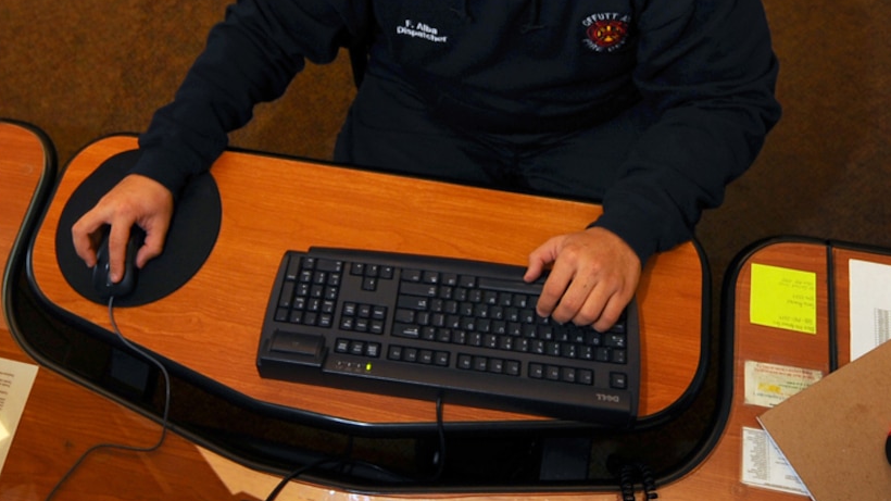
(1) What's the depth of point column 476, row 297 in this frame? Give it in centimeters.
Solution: About 137.6 cm.
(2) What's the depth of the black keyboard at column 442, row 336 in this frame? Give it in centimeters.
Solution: About 136.1 cm.
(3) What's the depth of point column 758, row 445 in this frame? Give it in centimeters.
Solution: About 130.3 cm.
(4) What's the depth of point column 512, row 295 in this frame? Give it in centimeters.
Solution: About 137.2 cm.
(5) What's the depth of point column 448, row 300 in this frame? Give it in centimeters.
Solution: About 138.0 cm.
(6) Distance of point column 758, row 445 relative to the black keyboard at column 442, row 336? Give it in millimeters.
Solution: Roughly 354 mm in a straight line.
